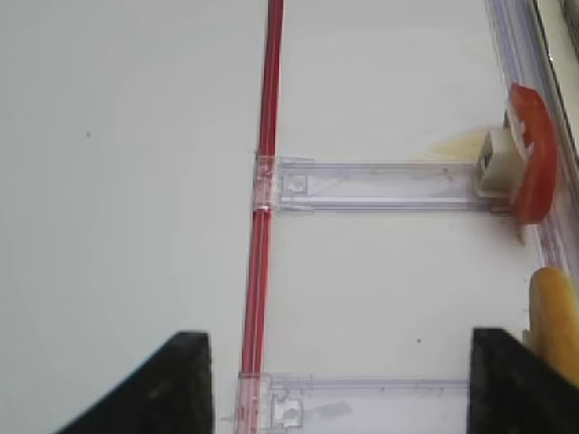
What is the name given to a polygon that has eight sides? A polygon with eight sides is called an octagon.
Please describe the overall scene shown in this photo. The photo shows a pale, smooth surface crossed by clear plastic strips, with a long dark red line running along one of them. On the right are a curved red object beside a small whitish block, and a rounded yellow-orange object. Two dark, blurry shapes, probably the gripper's fingers, appear at the bottom edge.
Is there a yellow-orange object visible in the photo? Yes, a yellow-orange object is visible on the right side.
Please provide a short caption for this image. Colourful objects on a pale surface with clear strips
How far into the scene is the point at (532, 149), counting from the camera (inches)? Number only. 13.3
